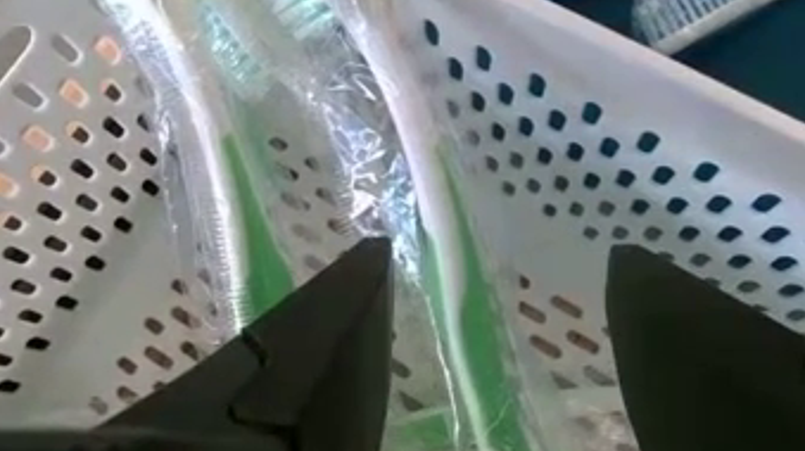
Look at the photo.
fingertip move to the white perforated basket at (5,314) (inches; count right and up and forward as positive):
[-4, -1, 2]
